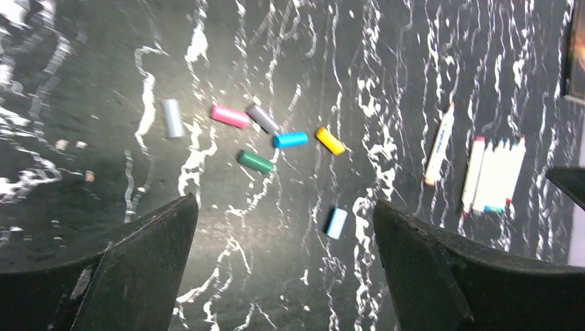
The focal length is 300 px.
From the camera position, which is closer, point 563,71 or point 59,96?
point 59,96

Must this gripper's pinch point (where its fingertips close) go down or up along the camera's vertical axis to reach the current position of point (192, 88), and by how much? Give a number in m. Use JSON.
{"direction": "up", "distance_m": 0.085}

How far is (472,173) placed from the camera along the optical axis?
1.379 feet

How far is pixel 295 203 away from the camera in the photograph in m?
0.299

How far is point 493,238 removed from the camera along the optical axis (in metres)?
0.458

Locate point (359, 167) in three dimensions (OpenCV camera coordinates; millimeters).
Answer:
(80, -1, 331)

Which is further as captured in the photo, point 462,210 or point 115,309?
point 462,210

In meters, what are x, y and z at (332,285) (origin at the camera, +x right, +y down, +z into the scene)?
(0.049, 0.128, 0.326)

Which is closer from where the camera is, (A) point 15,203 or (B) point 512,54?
(A) point 15,203

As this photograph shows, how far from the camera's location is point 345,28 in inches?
12.25

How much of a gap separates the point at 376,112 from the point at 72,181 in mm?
294

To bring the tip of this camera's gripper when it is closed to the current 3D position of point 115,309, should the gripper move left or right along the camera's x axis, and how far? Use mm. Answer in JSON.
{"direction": "left", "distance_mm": 45}

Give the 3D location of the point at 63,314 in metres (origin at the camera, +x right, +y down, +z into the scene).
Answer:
(-0.047, 0.031, 0.062)

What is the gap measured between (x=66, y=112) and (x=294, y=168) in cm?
19.1

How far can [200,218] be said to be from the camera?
0.259 m

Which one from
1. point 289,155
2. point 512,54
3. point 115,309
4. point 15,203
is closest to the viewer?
point 115,309

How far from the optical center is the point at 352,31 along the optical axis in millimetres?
315

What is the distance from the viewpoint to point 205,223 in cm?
26.1

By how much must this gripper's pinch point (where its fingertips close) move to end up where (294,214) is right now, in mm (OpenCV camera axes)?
(10, 27, 150)

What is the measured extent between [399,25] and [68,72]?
330 mm

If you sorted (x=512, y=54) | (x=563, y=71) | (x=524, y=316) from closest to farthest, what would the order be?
1. (x=524, y=316)
2. (x=512, y=54)
3. (x=563, y=71)

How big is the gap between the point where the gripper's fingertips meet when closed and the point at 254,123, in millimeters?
142

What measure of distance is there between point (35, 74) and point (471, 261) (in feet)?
0.882

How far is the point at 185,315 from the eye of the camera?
25.9 cm

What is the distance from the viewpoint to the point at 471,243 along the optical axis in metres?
0.093

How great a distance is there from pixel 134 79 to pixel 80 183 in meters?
0.088

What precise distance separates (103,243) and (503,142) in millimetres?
530
